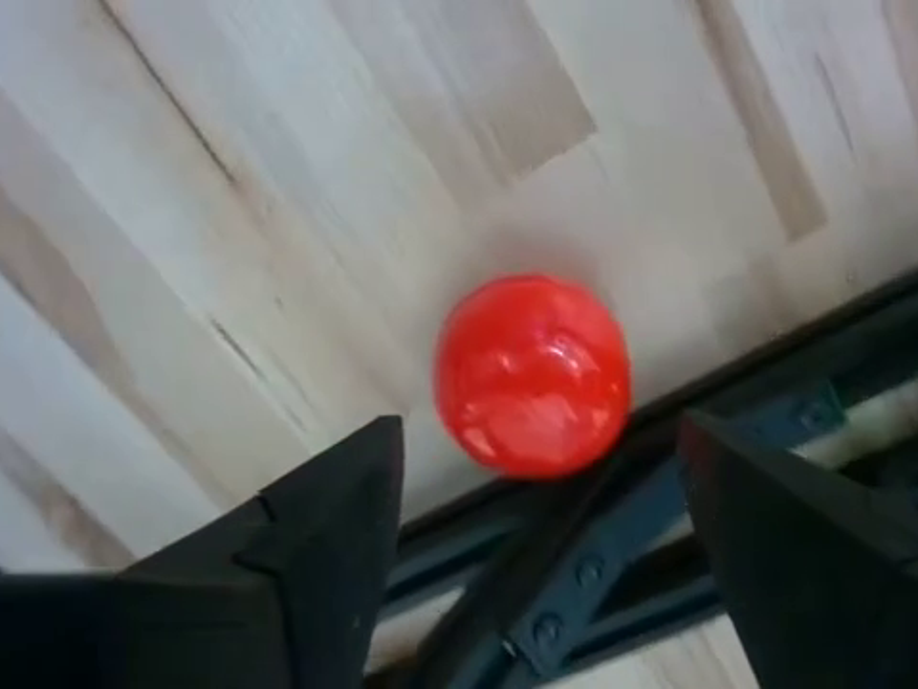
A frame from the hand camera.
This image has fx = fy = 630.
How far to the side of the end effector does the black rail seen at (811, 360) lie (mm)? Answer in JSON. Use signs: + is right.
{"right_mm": 73}
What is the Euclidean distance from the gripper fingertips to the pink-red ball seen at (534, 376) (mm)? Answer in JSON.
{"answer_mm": 40}
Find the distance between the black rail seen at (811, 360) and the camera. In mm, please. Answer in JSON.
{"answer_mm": 166}
